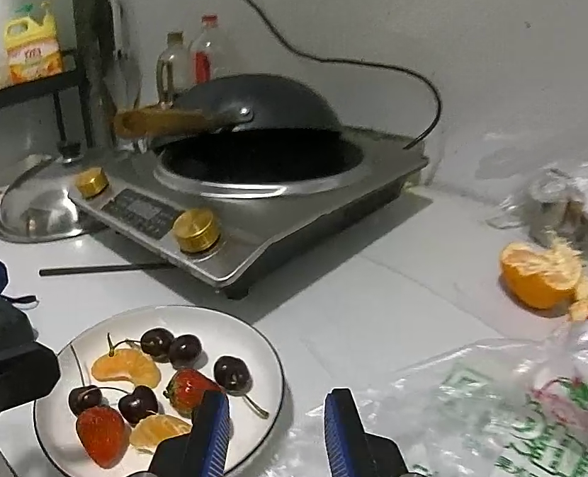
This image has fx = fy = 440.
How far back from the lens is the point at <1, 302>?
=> 0.369 m
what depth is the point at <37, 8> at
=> 0.881 m
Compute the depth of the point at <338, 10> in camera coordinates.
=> 0.691 m
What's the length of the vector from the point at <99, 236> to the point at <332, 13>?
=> 0.535 m
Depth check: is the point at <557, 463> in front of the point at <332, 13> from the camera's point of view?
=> yes
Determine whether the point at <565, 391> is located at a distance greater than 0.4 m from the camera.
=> no
